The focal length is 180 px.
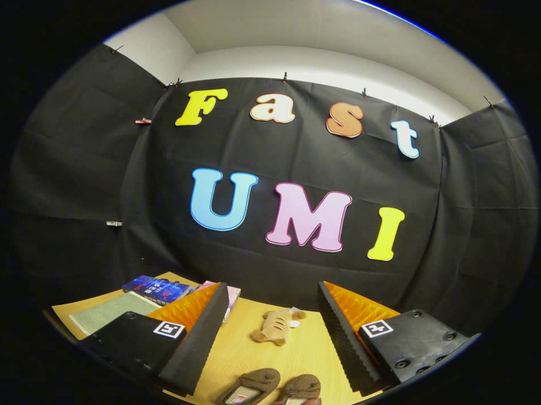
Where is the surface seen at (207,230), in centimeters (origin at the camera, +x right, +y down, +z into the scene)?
(-31.9, 15.8, 88.3)

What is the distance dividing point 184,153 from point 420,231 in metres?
1.415

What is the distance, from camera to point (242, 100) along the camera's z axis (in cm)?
95.3

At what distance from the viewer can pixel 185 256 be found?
2.945 ft

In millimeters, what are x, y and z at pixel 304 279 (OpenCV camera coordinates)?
(160, 420, 794)

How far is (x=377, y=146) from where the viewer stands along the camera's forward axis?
83.5 cm

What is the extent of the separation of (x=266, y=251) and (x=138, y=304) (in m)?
0.612

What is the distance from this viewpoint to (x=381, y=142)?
835mm

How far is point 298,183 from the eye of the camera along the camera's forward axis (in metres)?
0.852

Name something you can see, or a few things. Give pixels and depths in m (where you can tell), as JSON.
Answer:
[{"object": "table", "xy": [300, 351]}, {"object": "small tan plush toy", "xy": [274, 327], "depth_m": 0.465}, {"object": "blue book", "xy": [158, 288], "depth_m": 0.561}, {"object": "grey-green book", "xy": [108, 312]}]

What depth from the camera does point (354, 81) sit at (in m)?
0.957

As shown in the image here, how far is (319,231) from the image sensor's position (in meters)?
0.814

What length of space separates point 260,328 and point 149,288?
0.471 m

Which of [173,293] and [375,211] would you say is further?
[375,211]

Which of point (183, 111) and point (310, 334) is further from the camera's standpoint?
point (183, 111)

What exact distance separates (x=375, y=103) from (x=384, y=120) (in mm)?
167

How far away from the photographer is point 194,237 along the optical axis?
88.8 centimetres

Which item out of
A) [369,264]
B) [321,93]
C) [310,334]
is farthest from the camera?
[321,93]
